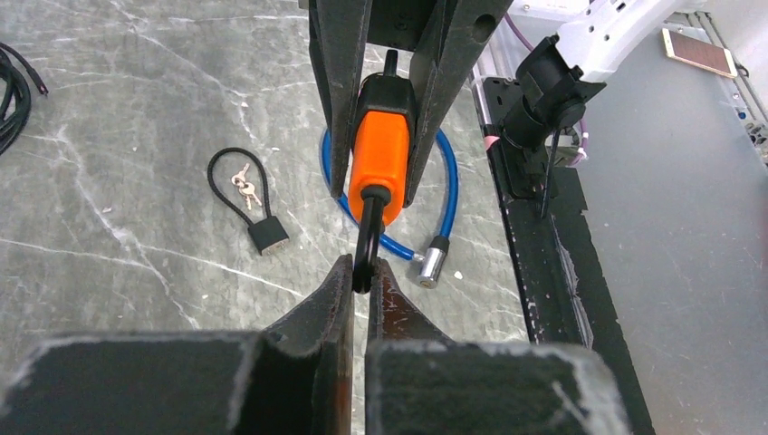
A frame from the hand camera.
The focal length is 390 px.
Is the orange-bodied padlock less than 1 in from the gripper's fingertips? Answer: No
Relative to my gripper, is the key seen at (238, 178) on the left or the right? Answer: Left
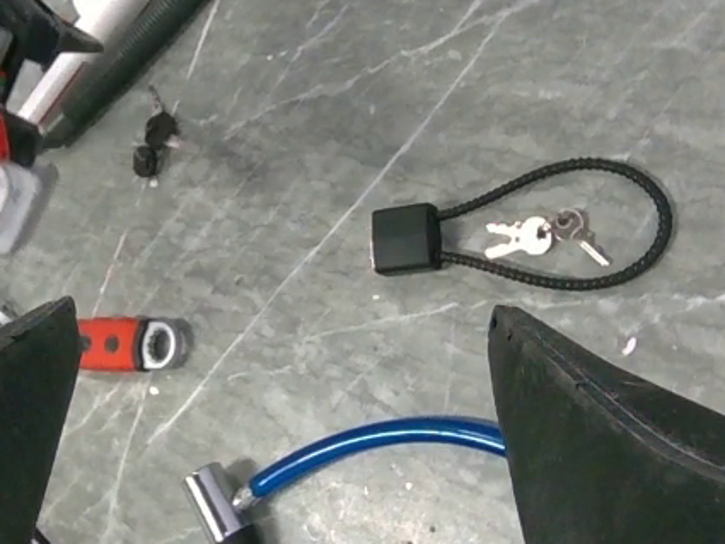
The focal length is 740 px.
Is the thin metal key seen at (568, 224) less than 5 in from the gripper's fingertips? Answer: No
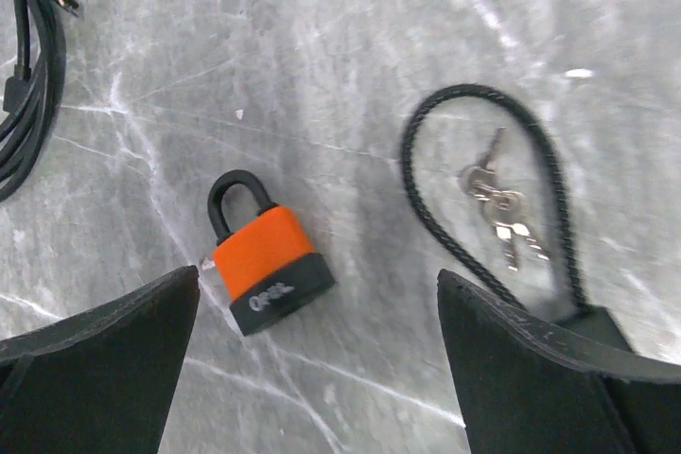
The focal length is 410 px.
Is the key seen at (506, 208) less than 2 in from the gripper's fingertips? Answer: No
